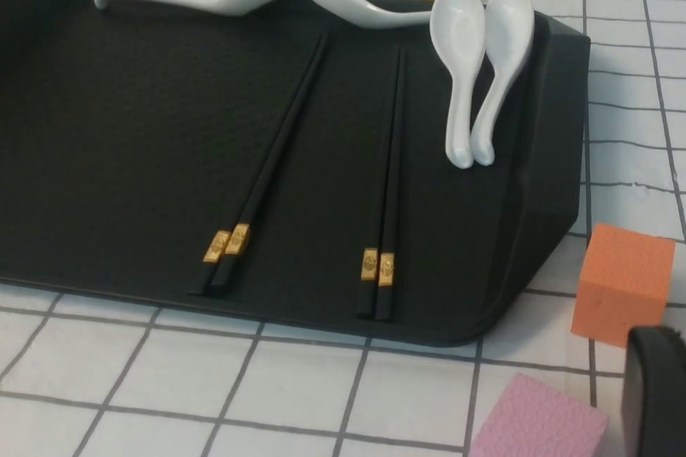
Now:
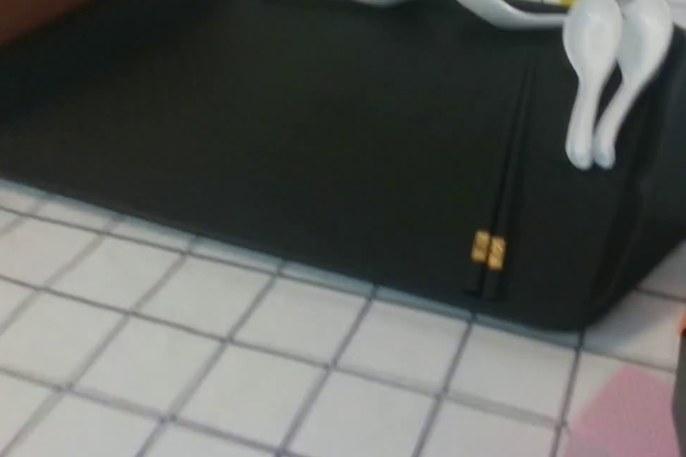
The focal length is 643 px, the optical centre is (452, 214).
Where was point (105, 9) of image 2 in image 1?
out of view
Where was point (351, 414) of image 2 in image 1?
out of view
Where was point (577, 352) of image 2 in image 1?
[476, 364]
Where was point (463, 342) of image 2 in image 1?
[359, 371]
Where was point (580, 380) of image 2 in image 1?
[480, 395]
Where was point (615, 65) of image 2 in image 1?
[485, 58]
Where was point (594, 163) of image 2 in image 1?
[475, 162]
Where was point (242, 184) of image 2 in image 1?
[101, 229]
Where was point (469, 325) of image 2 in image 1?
[364, 352]
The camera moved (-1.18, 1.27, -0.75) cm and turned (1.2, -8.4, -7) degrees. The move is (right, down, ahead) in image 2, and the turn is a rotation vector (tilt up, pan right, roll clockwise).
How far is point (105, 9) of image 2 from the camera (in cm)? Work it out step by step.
In image 1: out of view, so can't triangulate
Depth by eye ≈ 49.9 cm
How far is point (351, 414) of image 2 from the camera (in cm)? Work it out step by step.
In image 1: out of view, so can't triangulate
Depth by eye ≈ 25.1 cm
